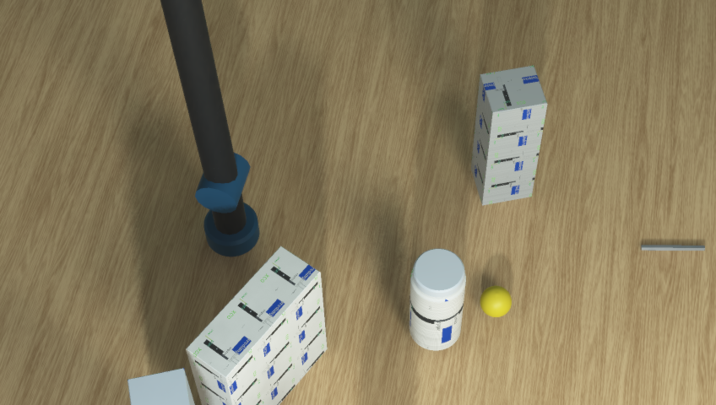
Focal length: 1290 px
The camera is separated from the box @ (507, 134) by 1.59 m.
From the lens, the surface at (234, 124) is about 1.80 m away.
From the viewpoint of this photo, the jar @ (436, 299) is 1.49 m away.
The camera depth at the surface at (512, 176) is 1.68 m.
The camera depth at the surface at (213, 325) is 1.41 m.
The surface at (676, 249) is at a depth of 1.67 m.
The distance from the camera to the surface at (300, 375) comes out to 1.58 m.
